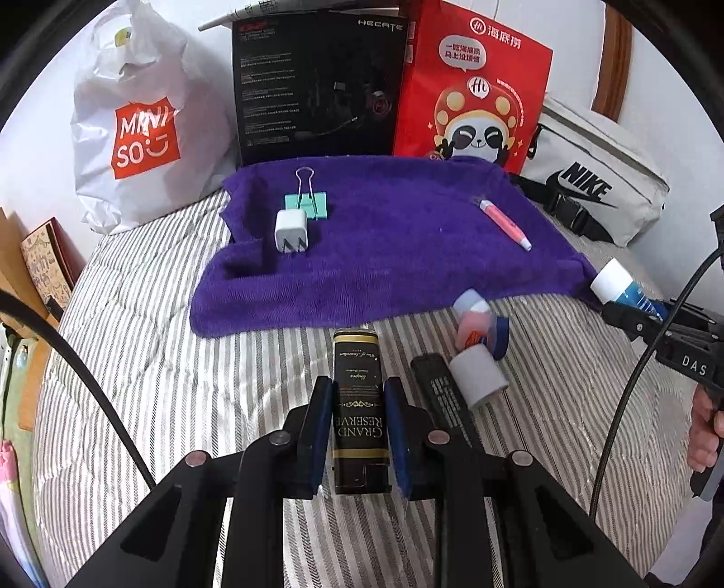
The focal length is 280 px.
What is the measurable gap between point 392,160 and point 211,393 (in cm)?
31.6

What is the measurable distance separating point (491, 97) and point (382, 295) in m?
0.34

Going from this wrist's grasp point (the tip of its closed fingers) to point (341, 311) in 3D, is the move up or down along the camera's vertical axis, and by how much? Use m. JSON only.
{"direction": "up", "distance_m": 0.036}

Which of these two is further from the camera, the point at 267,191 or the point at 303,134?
the point at 303,134

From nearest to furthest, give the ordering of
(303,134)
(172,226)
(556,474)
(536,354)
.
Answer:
1. (556,474)
2. (536,354)
3. (172,226)
4. (303,134)

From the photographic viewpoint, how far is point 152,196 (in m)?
0.24

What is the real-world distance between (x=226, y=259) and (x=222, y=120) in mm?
224

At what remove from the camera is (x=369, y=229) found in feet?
0.84

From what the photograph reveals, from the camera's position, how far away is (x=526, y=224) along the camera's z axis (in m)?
0.28

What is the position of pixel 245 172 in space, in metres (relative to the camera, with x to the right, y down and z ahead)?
(-0.124, -0.158, 0.264)

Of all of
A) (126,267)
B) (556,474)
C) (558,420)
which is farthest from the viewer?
(126,267)

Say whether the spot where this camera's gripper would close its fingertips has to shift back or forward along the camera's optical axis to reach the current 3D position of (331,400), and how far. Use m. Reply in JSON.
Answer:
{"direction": "back", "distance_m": 0.021}

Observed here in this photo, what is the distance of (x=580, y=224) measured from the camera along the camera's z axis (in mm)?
307

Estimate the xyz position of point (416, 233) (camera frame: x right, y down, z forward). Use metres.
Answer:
(0.058, -0.079, 0.259)

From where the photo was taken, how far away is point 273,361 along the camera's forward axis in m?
0.17

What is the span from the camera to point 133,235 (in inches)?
10.02

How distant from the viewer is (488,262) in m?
0.19

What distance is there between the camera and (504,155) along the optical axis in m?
0.34

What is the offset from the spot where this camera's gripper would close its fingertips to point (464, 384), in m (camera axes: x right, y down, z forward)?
(0.063, 0.007, 0.021)

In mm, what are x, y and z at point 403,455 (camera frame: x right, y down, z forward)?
(13, 40, 71)

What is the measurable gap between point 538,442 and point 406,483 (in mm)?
139

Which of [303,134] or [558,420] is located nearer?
[558,420]

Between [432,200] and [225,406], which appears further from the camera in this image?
[432,200]

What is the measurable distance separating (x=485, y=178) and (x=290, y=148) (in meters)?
0.26

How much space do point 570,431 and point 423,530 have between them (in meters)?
0.13

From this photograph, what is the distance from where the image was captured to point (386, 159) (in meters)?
0.30

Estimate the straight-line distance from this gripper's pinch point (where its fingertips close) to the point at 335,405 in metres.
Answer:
0.02
